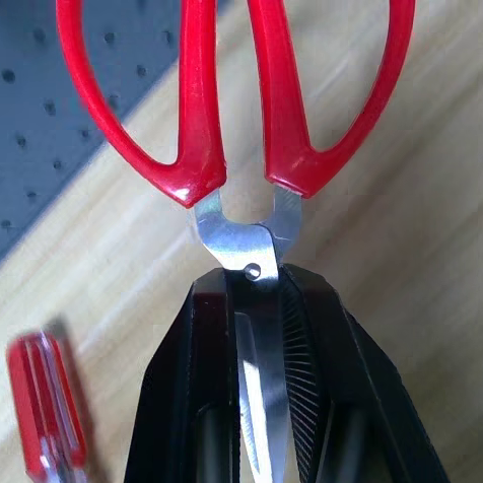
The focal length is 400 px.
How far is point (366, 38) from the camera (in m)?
0.177
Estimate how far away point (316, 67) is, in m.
0.186
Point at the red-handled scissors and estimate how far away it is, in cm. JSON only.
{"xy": [253, 249], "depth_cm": 9.2}
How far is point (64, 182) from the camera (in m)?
0.259
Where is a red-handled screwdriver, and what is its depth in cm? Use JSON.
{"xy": [52, 438], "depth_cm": 17.7}
